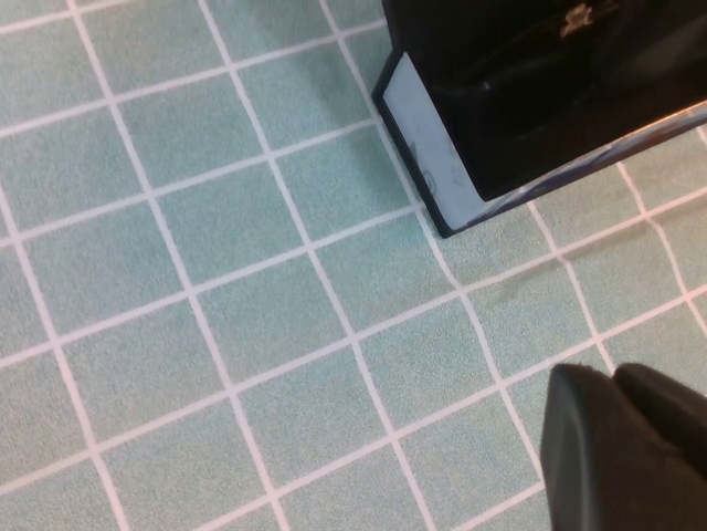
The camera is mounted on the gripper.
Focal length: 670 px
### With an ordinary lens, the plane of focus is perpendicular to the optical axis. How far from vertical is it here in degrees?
around 71°

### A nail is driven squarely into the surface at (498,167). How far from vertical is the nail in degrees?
around 2°

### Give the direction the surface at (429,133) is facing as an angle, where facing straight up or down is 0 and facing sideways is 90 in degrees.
around 82°

